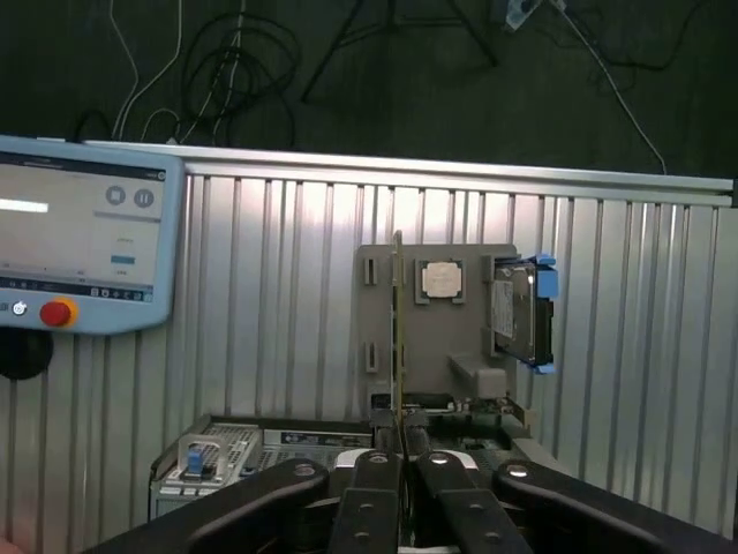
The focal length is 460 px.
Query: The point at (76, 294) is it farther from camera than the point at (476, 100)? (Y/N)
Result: N
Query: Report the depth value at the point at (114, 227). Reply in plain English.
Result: Its depth is about 55.7 cm.
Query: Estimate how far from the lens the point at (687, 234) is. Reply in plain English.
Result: That's 61.5 cm.
